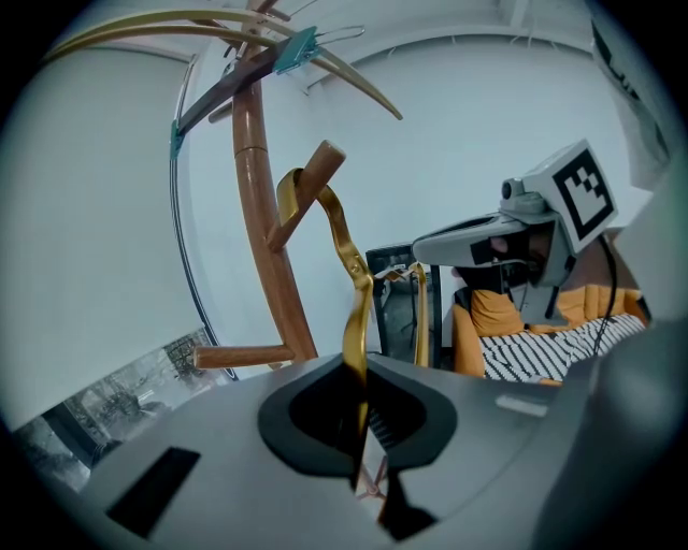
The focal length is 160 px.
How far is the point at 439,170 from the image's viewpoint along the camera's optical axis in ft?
3.133

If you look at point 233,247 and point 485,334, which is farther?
point 485,334

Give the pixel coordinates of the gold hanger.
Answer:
(361,288)

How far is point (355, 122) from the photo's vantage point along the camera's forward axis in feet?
3.504

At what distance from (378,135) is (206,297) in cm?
152.5

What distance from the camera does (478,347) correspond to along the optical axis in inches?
24.65

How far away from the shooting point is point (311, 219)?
1055 mm

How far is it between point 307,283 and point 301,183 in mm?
908

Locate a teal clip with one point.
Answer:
(295, 48)

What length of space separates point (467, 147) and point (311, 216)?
4.066 feet

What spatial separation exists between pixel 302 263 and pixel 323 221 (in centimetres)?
41.0

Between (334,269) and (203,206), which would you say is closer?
(203,206)

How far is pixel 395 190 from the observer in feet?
3.659

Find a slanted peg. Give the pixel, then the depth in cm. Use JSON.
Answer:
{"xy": [321, 161], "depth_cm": 9.6}

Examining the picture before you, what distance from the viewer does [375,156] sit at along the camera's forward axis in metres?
1.096

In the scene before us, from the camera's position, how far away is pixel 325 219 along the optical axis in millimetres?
1200

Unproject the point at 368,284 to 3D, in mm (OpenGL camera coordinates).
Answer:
(15, -7, -109)

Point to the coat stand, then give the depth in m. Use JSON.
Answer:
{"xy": [264, 214], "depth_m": 0.125}

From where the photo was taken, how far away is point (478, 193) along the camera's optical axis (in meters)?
0.886

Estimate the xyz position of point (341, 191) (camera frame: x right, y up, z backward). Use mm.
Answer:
(-45, 694, -1276)

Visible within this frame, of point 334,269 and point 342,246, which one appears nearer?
point 342,246
